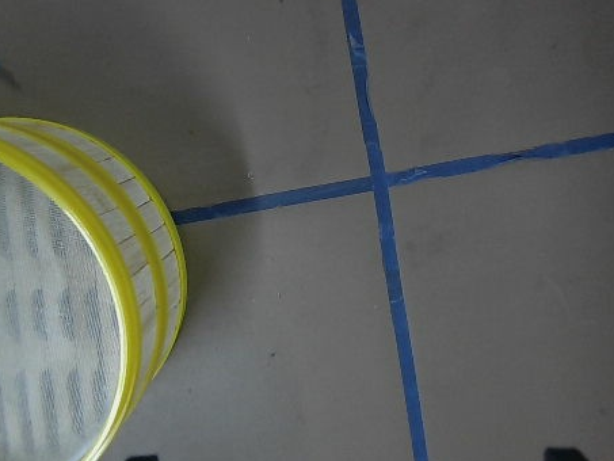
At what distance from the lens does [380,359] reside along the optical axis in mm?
442

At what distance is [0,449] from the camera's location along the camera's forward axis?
36.6 centimetres

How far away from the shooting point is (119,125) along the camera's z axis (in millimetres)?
419

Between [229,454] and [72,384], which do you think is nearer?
[72,384]

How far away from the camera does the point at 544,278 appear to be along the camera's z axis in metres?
0.427

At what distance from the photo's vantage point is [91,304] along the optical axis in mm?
351

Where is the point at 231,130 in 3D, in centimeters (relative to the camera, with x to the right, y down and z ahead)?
(-5.0, -6.6, 41.7)

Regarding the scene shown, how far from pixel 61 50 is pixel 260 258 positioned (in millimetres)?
188

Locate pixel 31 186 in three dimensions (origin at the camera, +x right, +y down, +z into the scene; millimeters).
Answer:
(-149, -24, 340)

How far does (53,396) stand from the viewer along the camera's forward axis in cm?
36.1

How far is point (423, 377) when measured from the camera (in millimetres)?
444

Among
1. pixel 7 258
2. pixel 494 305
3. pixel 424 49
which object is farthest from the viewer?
pixel 494 305

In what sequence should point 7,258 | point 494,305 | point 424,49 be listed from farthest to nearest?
1. point 494,305
2. point 424,49
3. point 7,258

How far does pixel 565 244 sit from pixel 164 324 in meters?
0.266

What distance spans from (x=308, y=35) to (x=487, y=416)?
0.290 metres

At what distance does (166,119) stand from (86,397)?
182 mm

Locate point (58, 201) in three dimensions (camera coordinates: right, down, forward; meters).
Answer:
(-0.120, -0.014, 0.304)

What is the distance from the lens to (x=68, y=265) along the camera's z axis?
347 mm

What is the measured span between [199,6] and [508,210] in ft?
0.791

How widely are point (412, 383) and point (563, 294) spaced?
119 mm

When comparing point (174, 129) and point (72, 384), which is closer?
point (72, 384)

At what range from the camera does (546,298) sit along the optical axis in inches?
16.92

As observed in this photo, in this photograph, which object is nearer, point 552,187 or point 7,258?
point 7,258
